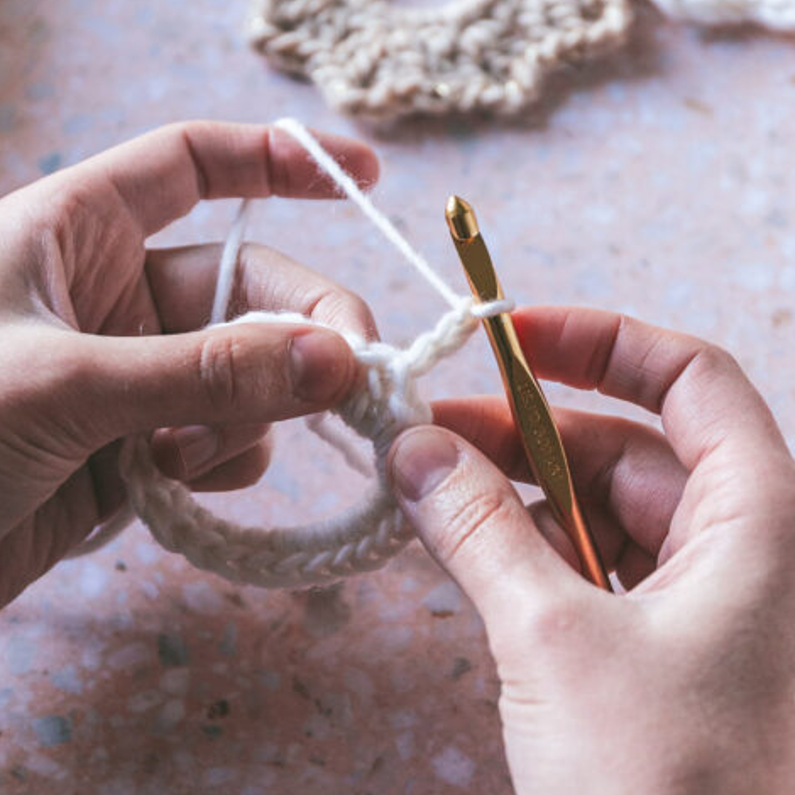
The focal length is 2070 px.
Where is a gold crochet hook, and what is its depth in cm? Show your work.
Pixel: (523, 394)
Opposite edges: (450, 197), (596, 584)
Size in pixels = sqrt((596 - 450)^2 + (584 - 197)^2) = 414 px
Actual size ≈ 10.0 cm
Depth = focal length * actual size / size in pixels = 2070 * 10.0 / 414 = 50.0 cm
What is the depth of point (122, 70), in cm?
65.8
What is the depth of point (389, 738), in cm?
52.8
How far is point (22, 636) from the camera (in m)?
0.549
